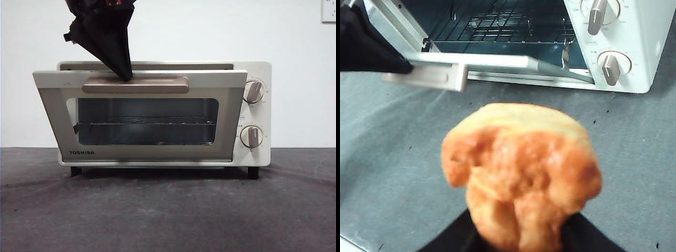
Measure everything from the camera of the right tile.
Tell me if the golden-orange bread at (520, 168) would slide into a 8.8cm opening without touching the sides.
A: Yes
B: No
-> A: Yes
